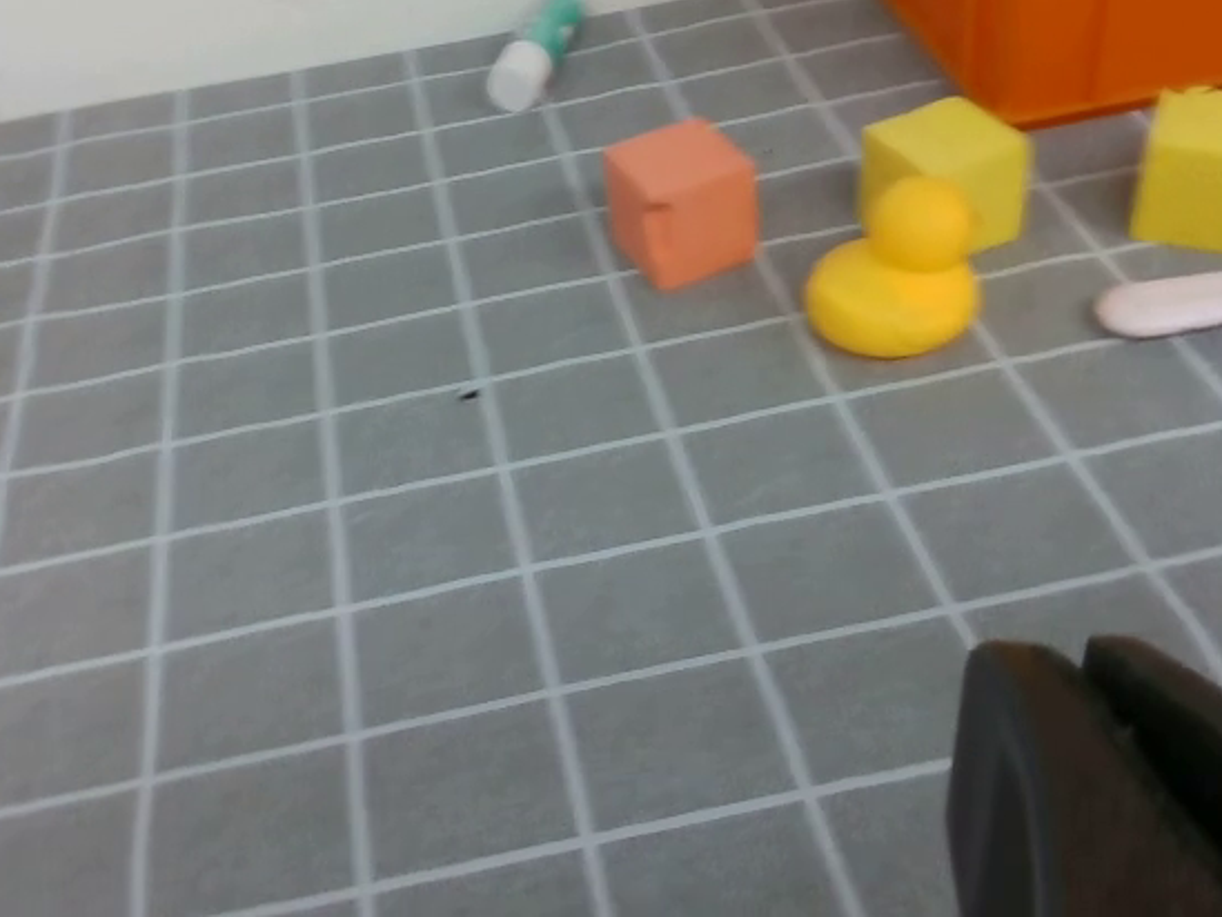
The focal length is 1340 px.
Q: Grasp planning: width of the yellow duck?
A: 4.2cm.
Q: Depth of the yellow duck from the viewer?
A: 37.9cm.
